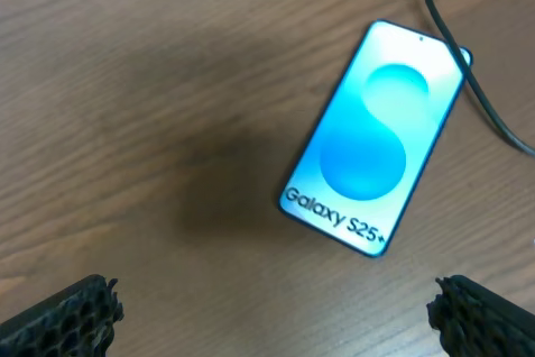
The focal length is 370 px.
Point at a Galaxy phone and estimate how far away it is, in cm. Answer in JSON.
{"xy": [350, 186], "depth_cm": 23.3}
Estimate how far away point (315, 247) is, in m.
0.236
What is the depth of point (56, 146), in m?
0.279
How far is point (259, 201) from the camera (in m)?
0.248
